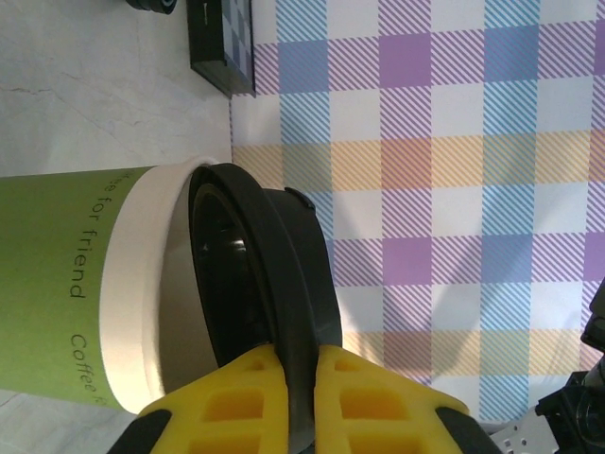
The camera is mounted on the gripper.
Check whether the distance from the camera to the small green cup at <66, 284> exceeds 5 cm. Yep.
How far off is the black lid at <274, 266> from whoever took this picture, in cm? 7.7 cm.
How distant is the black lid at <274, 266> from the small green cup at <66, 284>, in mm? 55 mm.
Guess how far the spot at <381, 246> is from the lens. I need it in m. 0.674 m.
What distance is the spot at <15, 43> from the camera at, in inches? 7.2 in.
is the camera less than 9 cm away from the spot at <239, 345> Nope.
